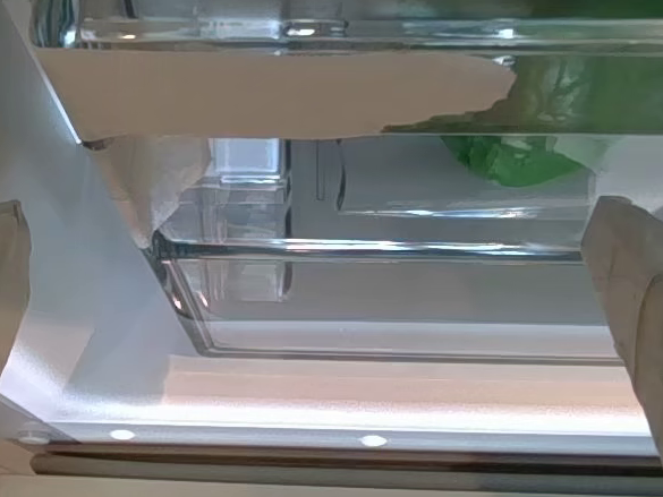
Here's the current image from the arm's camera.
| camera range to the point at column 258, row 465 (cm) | 27.4 |
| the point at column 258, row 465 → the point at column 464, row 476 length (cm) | 7.7 |
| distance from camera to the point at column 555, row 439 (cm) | 27.6 |
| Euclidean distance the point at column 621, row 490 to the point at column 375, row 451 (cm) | 9.2 |
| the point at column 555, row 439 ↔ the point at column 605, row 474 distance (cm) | 2.6 |
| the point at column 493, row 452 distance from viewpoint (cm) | 27.5 |
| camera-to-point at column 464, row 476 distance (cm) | 28.1 |
